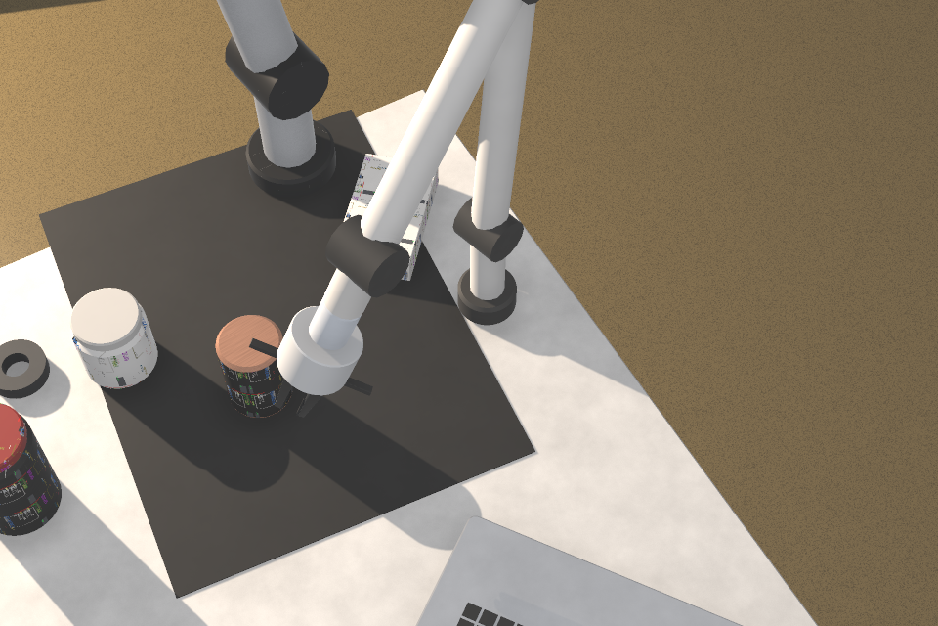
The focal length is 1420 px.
Query: how far between the jar located at 113,337 and the can located at 249,366
Use a full sentence.
Result: The segment joining the jar located at 113,337 and the can located at 249,366 has a length of 0.5 ft.
Query: Next: the surface at 416,246 or the surface at 643,587, which is closer to the camera? Use a full sentence.
Result: Between the surface at 416,246 and the surface at 643,587, the one closer to the camera is the surface at 643,587.
Query: How far does the jar located at 113,337 lie from the point of view of this shot? Use a full sentence.
Result: The jar located at 113,337 appears at a camera distance of 5.2 ft.
Query: Does the camera see the surface at 772,256 at a greater distance than the surface at 228,288? Reply YES or NO.
Result: YES
